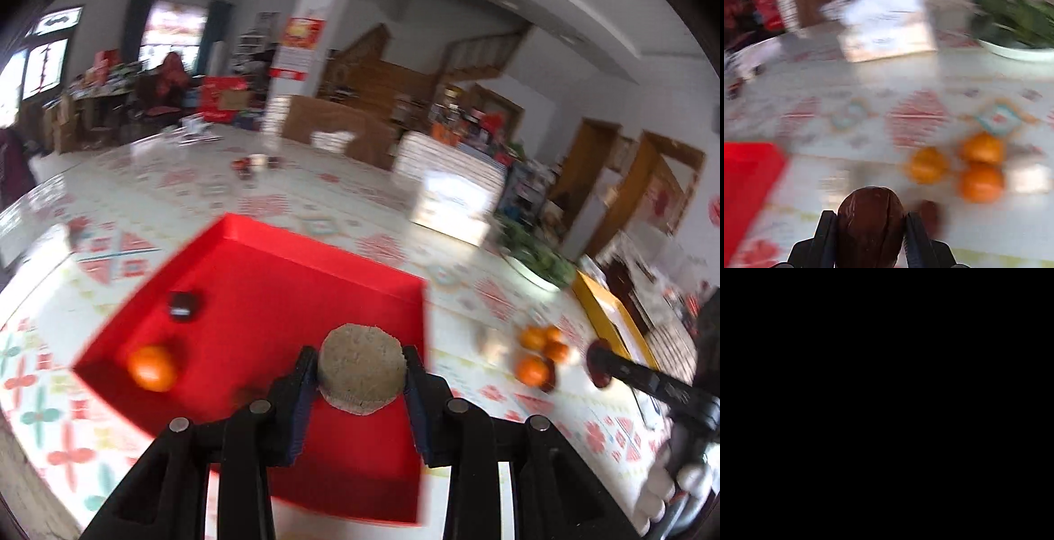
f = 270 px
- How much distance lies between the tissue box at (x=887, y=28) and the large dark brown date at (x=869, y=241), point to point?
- The tissue box at (x=887, y=28) and the large dark brown date at (x=869, y=241) are 363 millimeters apart.
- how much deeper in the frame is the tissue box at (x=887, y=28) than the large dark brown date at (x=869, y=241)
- The tissue box at (x=887, y=28) sits deeper in the scene than the large dark brown date at (x=869, y=241), by 300 millimeters.
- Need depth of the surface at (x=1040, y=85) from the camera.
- The estimated depth of the surface at (x=1040, y=85) from the camera is 285 millimeters.
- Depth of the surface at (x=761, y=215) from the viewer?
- The surface at (x=761, y=215) appears at a camera distance of 260 millimeters.
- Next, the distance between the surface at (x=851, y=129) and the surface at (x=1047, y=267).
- Measured point to point, the surface at (x=851, y=129) and the surface at (x=1047, y=267) are 256 millimeters apart.
